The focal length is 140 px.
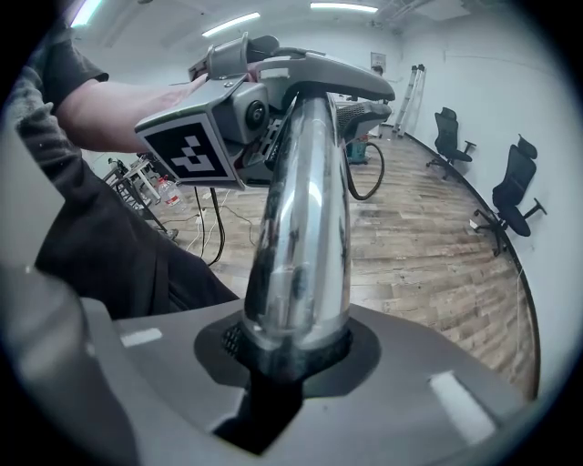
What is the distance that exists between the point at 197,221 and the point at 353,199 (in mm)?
1727

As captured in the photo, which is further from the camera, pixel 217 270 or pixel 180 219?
pixel 180 219

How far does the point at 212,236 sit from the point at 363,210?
1472mm

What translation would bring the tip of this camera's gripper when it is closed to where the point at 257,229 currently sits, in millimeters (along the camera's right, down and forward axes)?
(-299, -35, 1109)

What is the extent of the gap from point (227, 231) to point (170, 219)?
1064 millimetres

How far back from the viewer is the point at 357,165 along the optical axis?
1.739 metres

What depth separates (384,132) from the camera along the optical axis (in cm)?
281.4

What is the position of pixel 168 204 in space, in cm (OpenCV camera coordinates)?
(-159.5, -30.6, 143.5)

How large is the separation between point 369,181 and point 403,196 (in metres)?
0.426

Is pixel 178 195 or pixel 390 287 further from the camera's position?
pixel 178 195

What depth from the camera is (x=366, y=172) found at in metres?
1.609

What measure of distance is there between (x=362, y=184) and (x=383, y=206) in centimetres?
39.2

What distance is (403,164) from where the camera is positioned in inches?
67.53

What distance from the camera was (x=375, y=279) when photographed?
812mm

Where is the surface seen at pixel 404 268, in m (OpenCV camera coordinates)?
(0.817, 0.293, 0.816)

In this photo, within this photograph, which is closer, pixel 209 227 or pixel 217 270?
pixel 217 270

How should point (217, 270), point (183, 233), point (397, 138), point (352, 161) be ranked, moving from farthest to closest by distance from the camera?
1. point (397, 138)
2. point (352, 161)
3. point (183, 233)
4. point (217, 270)

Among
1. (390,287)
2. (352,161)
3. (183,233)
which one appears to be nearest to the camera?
(390,287)

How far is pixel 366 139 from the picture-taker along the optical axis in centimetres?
151.7

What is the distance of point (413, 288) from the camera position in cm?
71.6

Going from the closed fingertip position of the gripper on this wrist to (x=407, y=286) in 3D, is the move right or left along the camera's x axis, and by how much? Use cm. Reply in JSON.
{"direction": "right", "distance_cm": 79.9}

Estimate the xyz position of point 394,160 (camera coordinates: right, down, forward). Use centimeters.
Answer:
(167.5, -108.9, 179.1)

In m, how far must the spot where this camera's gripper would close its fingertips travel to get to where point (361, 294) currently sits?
0.886

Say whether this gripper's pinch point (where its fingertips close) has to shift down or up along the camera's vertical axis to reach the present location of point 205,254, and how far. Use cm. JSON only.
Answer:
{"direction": "down", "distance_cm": 18.7}

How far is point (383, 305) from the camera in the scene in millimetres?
699

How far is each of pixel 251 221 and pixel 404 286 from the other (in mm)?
1353

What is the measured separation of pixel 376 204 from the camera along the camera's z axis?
1.240 meters
